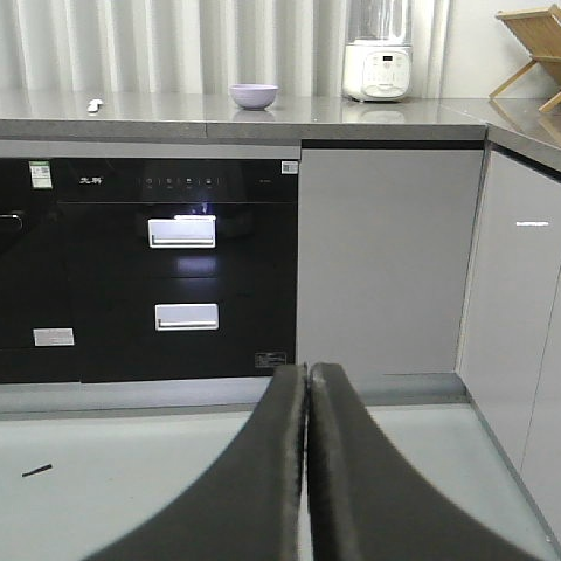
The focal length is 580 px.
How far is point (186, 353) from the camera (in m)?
1.61
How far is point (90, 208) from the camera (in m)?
1.43
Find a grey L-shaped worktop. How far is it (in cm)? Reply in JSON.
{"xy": [381, 117], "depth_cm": 150.8}
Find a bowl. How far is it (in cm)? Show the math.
Pixel: (255, 95)
Edges: (231, 97), (276, 97)
Size in pixels = 276 − 231 = 45 px
Real size ≈ 11.9 cm
Distance from the camera = focal length × real size ÷ size in pixels = 580 × 11.9 ÷ 45 = 153.4 cm
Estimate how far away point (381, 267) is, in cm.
155.6
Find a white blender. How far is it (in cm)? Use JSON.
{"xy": [375, 59], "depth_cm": 175.2}
